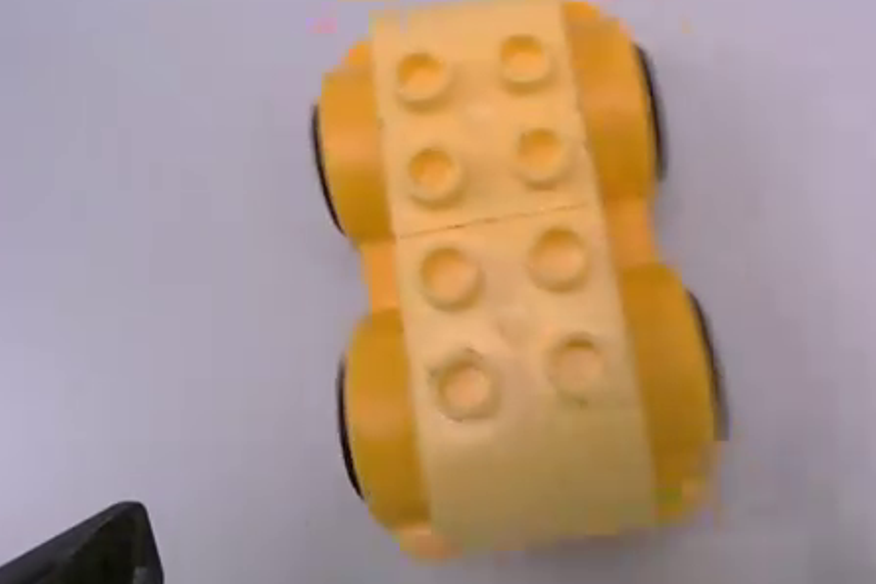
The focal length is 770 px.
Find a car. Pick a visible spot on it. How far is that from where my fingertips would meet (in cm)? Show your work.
Where the fingertips would meet: pixel (533, 543), depth ~ 9.5 cm
Car: pixel (508, 275), depth ~ 11.2 cm
Forward = object depth - fingertip depth = 11.2 - 9.5 = 1.7 cm
Right of the fingertips ~ -0.3 cm
Down from the fingertips ~ -3.3 cm
Straight-line distance = sqrt(forward**2 + right**2 + down**2) = sqrt(1.7**2 + (-0.3)**2 + (-3.3)**2) = 3.7 cm
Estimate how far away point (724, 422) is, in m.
0.14
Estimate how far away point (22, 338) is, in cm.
15.6
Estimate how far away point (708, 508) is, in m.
0.14
